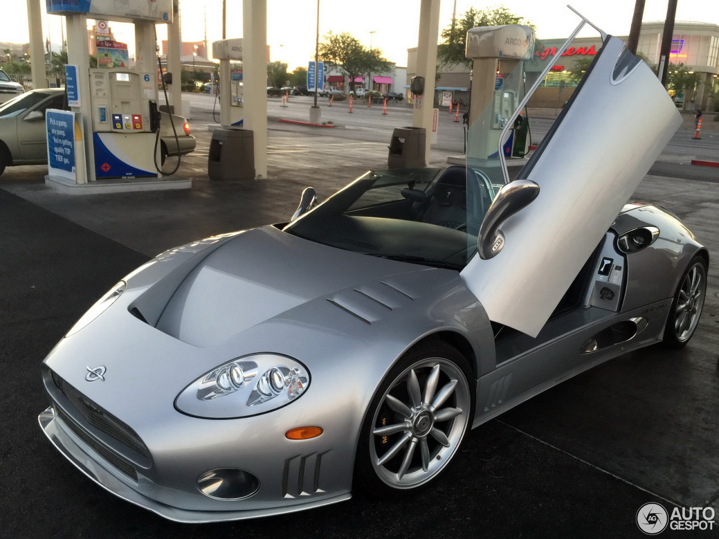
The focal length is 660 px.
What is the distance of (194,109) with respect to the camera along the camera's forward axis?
3534 centimetres

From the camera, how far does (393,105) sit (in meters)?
60.2

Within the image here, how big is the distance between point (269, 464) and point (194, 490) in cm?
28

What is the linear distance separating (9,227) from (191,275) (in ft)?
17.5

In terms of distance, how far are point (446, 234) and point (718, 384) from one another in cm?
202

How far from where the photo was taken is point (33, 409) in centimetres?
339

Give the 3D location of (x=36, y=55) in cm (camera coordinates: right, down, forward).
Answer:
(-882, -584, 1800)

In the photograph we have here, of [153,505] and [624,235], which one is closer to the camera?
[153,505]

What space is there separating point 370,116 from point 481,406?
35.5m

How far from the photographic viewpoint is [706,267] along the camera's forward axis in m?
4.61

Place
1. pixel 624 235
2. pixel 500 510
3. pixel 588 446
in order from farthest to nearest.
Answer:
pixel 624 235
pixel 588 446
pixel 500 510

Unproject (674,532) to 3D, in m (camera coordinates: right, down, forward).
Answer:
(1.27, 1.06, 2.66)

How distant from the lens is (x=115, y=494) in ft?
7.88

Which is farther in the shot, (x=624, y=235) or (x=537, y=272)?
(x=624, y=235)

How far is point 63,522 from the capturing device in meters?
2.55

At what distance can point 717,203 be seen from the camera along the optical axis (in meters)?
10.9

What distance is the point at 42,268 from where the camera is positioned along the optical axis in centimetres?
591

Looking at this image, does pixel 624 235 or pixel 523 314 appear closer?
pixel 523 314

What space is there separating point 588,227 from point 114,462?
7.53ft

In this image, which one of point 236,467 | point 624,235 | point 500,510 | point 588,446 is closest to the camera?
point 236,467

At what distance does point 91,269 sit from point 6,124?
6.36 metres

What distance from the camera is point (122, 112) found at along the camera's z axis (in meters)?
9.93

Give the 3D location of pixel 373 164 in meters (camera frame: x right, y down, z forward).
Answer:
(0.32, -2.31, 14.52)
